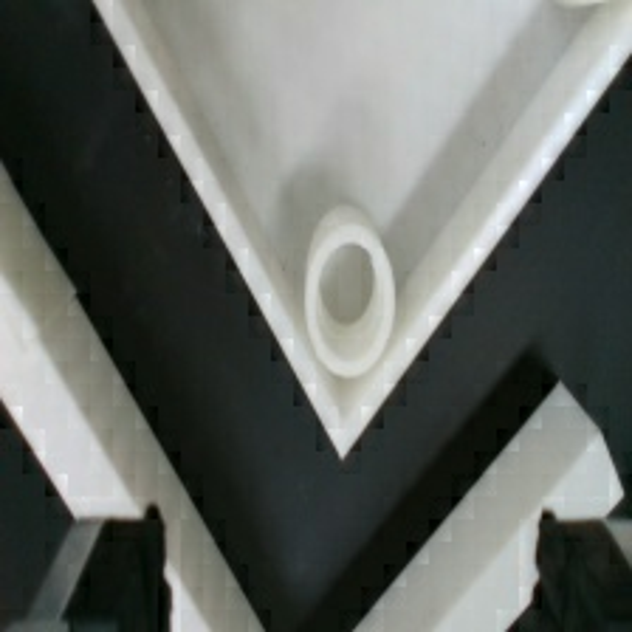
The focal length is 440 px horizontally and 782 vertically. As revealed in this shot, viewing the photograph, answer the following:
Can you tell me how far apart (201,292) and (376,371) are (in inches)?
2.95

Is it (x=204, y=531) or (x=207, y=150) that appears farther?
(x=204, y=531)

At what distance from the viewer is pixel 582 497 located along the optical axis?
0.176 meters

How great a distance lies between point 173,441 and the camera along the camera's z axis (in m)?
0.195

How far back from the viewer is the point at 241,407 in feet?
0.635

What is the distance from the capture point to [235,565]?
0.676 feet

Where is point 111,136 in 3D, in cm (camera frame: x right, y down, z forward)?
(-8.1, -3.8, 17.3)

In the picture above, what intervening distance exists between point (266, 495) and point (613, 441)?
0.159 metres

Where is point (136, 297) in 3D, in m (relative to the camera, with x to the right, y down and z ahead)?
(-0.076, -0.003, 0.184)

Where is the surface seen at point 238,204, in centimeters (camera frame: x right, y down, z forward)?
(-3.0, -2.2, 16.0)

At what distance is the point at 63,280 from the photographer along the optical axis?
179mm

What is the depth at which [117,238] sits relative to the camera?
18.0 cm

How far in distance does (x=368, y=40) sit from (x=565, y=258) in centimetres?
9.9

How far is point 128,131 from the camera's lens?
6.81 inches

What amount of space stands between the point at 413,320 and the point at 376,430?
0.049 meters

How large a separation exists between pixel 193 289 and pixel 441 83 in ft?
0.359

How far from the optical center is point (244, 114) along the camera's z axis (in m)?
0.172

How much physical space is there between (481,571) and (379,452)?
0.160 feet

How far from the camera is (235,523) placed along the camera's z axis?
0.203m

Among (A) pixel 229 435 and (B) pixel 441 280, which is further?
(A) pixel 229 435
